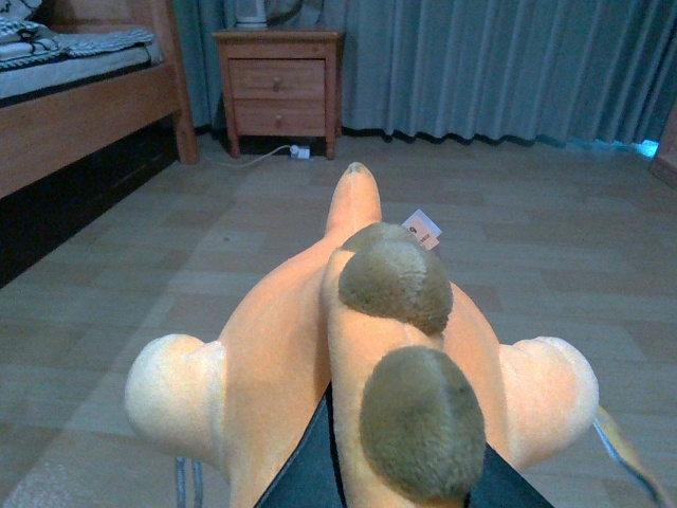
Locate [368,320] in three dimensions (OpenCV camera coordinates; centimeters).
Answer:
(0.5, 1.1, 7.6)

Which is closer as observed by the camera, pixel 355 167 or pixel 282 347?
pixel 282 347

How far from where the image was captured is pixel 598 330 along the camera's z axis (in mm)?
886

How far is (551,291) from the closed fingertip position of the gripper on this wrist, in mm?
1023

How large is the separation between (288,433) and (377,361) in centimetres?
5.3

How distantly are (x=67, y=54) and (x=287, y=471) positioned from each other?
1.418m

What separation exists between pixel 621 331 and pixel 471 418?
3.330 ft

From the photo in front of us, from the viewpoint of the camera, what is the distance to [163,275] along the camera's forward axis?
1.057 metres

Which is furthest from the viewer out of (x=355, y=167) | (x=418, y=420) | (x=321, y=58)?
(x=321, y=58)

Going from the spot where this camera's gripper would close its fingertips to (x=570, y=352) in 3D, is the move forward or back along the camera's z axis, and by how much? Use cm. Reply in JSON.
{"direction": "forward", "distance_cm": 7.3}

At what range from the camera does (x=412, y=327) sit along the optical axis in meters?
0.075

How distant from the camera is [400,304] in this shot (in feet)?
0.245

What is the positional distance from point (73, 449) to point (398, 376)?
781mm

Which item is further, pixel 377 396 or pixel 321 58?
pixel 321 58

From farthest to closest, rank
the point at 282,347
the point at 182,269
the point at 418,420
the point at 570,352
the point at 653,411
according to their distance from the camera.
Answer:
the point at 182,269 > the point at 653,411 > the point at 570,352 > the point at 282,347 > the point at 418,420

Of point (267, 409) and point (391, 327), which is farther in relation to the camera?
point (267, 409)

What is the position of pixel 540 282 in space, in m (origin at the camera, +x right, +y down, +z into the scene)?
(0.493, 0.058, 1.024)

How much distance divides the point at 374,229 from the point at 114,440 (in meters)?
0.739

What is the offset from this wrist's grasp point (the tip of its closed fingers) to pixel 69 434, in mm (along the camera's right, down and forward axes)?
(-447, 265, 580)

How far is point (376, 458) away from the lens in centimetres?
6.0

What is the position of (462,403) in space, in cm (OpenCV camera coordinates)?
(1.8, 2.1, 6.1)

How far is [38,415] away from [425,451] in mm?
875

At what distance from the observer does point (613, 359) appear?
0.824 m

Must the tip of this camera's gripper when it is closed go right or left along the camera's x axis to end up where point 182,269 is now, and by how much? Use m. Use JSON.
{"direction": "left", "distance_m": 0.409}

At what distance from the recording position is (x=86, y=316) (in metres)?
0.933

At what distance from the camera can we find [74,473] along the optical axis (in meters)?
0.622

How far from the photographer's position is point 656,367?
805 mm
